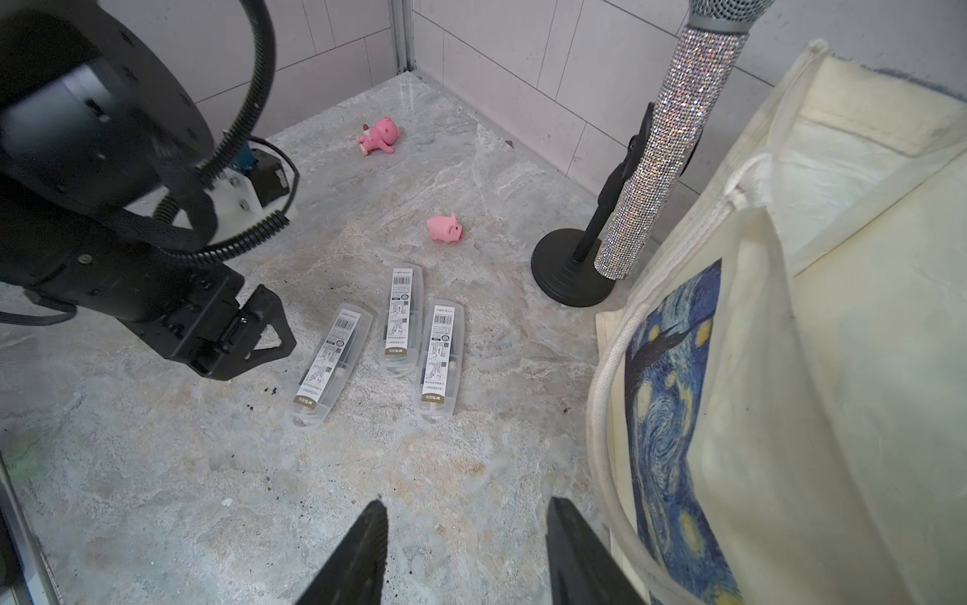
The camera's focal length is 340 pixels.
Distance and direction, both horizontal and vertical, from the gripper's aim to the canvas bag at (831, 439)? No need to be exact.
0.11 metres to the right; 0.01 metres up
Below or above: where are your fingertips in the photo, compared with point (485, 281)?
below
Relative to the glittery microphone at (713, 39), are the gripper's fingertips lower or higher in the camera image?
lower
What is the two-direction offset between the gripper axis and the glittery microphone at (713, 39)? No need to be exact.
0.15 metres to the right; 0.14 metres up
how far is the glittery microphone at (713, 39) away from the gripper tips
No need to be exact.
0.29 metres
